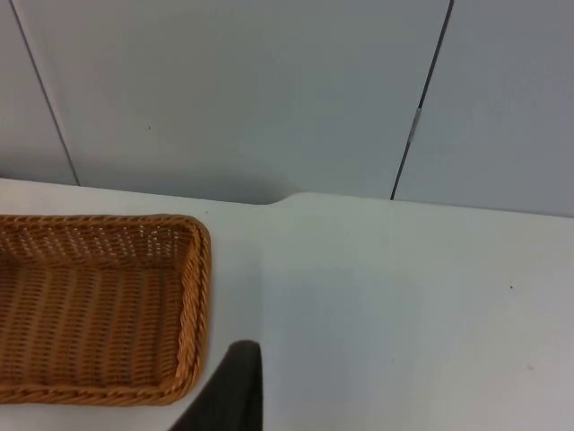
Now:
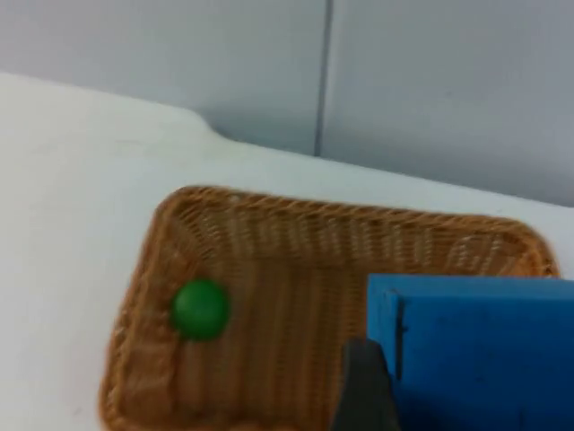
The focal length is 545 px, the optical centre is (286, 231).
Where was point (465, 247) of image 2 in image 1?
[156, 239]
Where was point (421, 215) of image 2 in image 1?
[116, 218]
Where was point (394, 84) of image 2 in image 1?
[109, 124]
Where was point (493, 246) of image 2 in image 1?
[175, 236]
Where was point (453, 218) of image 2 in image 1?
[140, 218]
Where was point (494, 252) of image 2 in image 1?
[177, 240]
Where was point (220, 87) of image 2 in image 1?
out of view
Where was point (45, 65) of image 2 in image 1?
out of view
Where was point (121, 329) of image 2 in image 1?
out of view
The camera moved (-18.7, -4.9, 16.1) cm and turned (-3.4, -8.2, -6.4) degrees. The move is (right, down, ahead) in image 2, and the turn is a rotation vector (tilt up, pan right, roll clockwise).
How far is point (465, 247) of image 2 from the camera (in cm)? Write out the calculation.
Same point in image 1: (156, 239)
Lens distortion: small
Corrected for the turn = (156, 239) rotated by (3.4, 8.2, 6.4) degrees = (238, 197)
Parallax in x = 238 - 465 = -227 px
Pixels from centre = 238 - 286 = -48 px
Depth = (focal length · move right - pixels from centre · move ahead) / parallax = (545 · (-18.7) - (-48) · 16.1) / (-227) = (-10191.5 - (-772.8)) / (-227) = -9418.7 / (-227) = 41.5 cm
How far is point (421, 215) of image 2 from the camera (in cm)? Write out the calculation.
Same point in image 1: (116, 218)
Lens distortion: small
Corrected for the turn = (116, 218) rotated by (3.4, 8.2, 6.4) degrees = (202, 172)
Parallax in x = 202 - 421 = -219 px
Pixels from centre = 202 - 286 = -84 px
Depth = (focal length · move right - pixels from centre · move ahead) / parallax = (545 · (-18.7) - (-84) · 16.1) / (-219) = (-10191.5 - (-1352.4)) / (-219) = -8839.1 / (-219) = 40.4 cm
